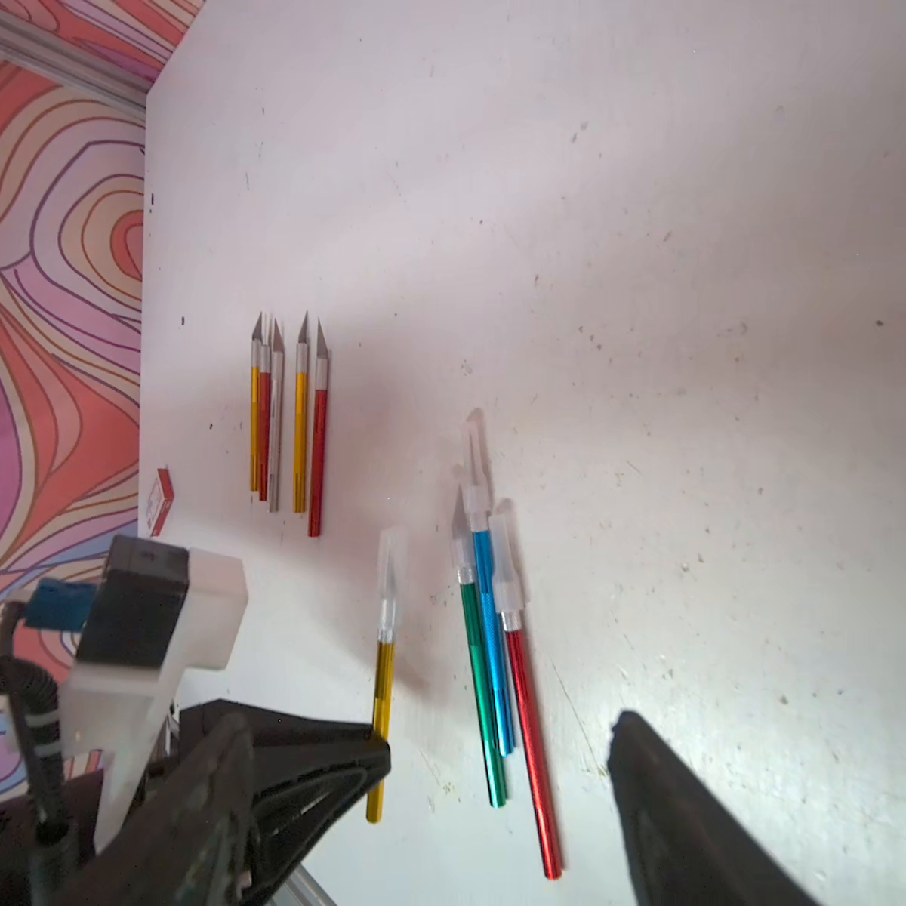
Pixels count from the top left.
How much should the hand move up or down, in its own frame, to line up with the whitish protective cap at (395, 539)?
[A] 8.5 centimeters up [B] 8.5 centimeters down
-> [B] 8.5 centimeters down
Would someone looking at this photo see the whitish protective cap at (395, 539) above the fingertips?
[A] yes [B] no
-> [A] yes
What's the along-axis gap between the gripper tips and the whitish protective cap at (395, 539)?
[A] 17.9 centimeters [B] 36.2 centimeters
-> [A] 17.9 centimeters
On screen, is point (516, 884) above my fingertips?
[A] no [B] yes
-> [A] no
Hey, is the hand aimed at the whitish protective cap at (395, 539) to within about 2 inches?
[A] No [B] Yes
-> [A] No
